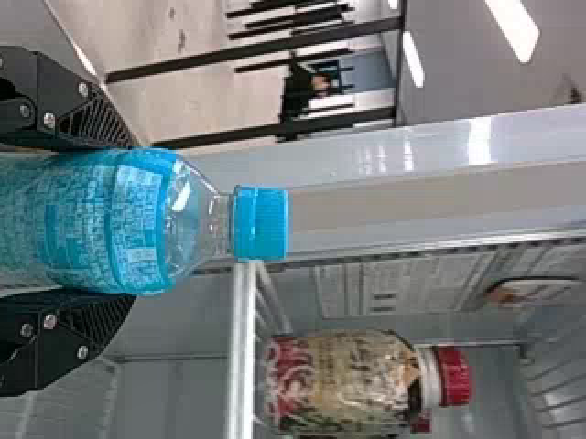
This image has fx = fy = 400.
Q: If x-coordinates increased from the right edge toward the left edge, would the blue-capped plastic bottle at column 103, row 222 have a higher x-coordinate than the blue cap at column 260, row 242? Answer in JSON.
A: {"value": "yes"}
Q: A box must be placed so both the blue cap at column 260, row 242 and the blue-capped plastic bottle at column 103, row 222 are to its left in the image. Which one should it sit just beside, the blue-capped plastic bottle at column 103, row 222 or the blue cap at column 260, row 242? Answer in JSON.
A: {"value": "the blue cap"}
